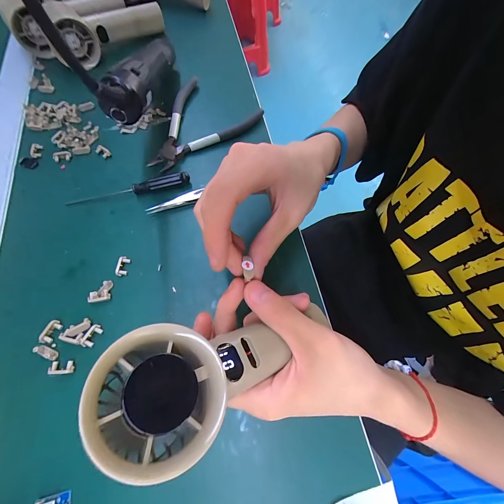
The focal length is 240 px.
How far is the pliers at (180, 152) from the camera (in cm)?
29.7
